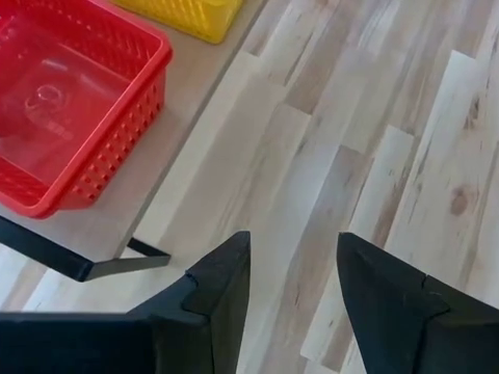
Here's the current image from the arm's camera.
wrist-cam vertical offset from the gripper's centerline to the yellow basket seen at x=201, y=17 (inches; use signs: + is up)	3.5
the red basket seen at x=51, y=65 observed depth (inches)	9.3
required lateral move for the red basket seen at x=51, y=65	left
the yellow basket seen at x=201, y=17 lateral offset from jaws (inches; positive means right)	-2.3
